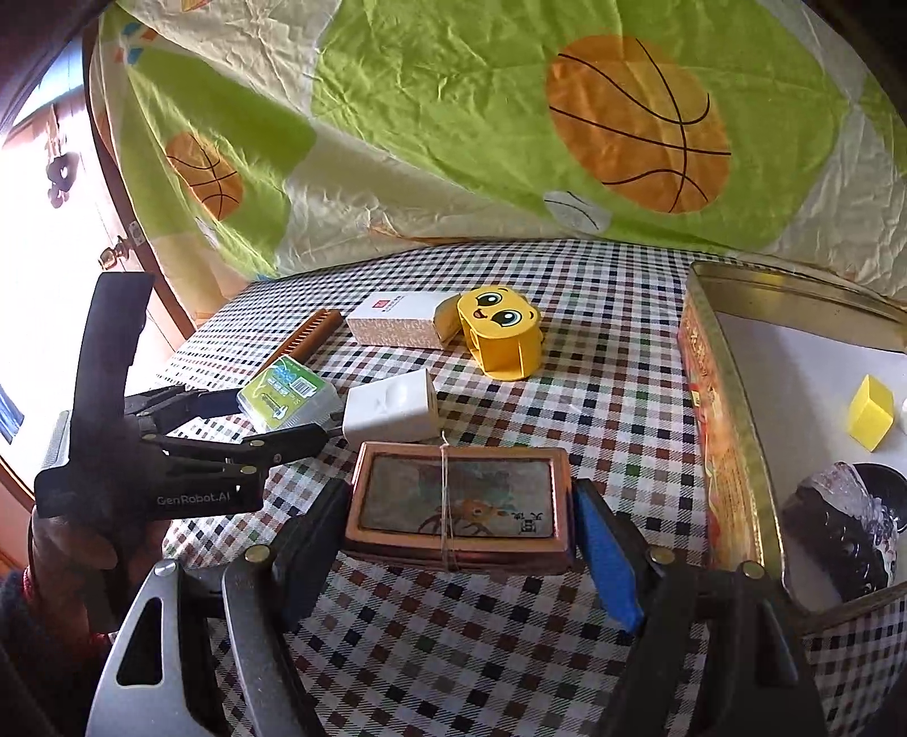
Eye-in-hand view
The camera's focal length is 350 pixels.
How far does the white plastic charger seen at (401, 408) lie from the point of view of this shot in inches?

6.8 in

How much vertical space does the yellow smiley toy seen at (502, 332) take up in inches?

1.2 in

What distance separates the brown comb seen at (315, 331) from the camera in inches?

10.9 in

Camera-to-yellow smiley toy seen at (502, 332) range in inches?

7.3 in

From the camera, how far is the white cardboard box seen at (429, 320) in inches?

8.5 in

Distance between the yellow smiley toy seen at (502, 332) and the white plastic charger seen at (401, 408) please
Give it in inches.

2.6 in

